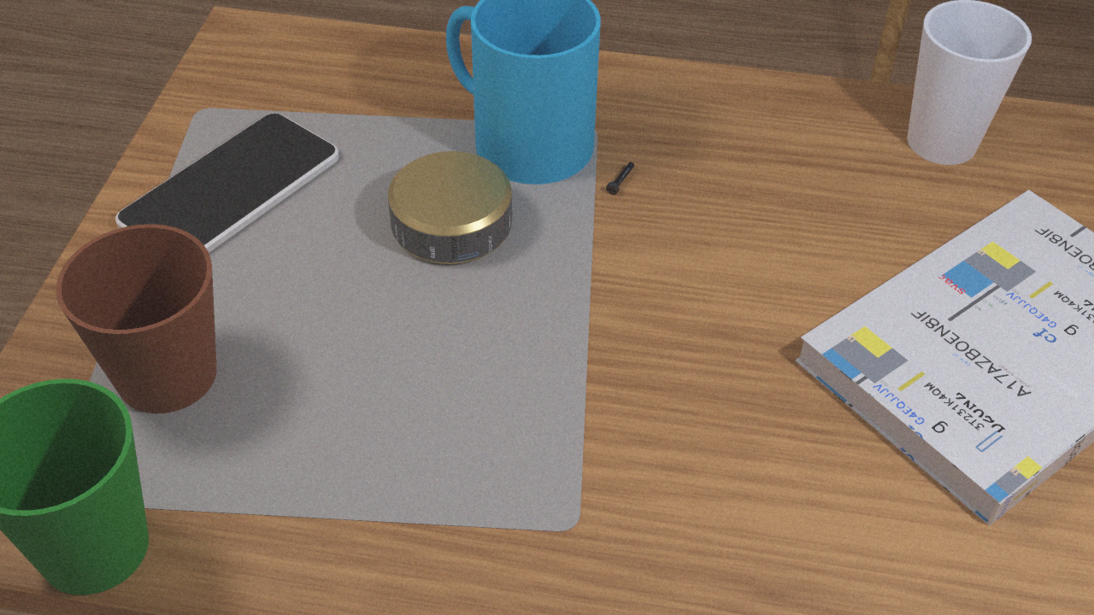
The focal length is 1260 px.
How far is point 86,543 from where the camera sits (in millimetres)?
642

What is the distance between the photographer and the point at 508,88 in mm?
856

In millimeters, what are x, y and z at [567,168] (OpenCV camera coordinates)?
(15, -101, 914)

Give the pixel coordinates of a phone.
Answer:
(235, 181)

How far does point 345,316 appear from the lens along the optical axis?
2.709ft

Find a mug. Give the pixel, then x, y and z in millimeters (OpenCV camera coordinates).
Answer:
(528, 91), at (-12, -147, 854)

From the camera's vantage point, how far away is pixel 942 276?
0.826m

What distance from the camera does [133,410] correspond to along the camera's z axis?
0.771m

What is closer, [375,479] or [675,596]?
[675,596]

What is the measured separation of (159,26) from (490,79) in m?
1.539

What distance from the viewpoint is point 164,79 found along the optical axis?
6.933 feet

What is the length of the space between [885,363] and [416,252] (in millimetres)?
316

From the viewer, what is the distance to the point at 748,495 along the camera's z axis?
0.735 m

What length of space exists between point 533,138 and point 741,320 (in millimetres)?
196

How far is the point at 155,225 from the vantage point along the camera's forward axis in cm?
75.3

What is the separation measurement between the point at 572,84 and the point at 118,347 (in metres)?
0.347

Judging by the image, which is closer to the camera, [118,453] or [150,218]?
[118,453]

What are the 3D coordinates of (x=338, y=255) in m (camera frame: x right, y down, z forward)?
(-0.143, -0.036, 0.863)

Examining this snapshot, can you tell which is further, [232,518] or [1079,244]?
[1079,244]
